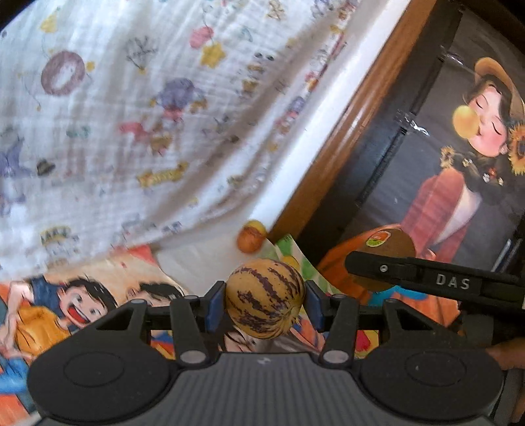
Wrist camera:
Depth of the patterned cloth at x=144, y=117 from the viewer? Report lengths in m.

Estimated at 0.19m.

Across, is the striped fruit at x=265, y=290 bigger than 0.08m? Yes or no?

no

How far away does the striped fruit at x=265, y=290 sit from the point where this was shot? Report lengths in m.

Looks like 0.12m.

